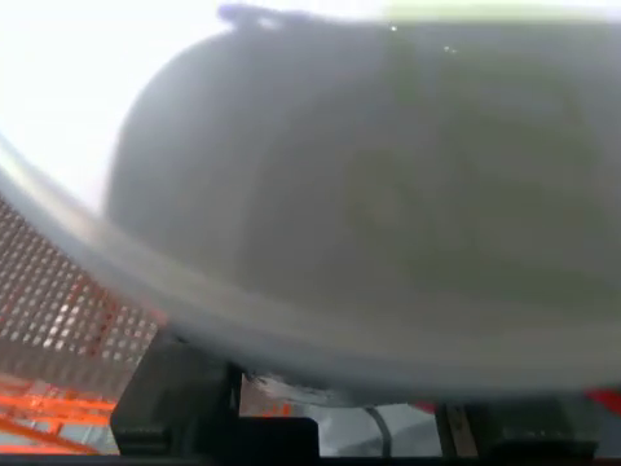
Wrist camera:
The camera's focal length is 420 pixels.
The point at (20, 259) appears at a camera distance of 40.6 cm.
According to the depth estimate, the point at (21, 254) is 41.0 cm from the camera.
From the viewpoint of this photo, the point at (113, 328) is 37.2 cm away.
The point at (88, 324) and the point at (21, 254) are 11.4 cm apart.
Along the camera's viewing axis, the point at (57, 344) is 36.3 cm out.
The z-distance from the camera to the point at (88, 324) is 37.2 cm.
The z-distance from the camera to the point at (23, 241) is 41.9 cm.
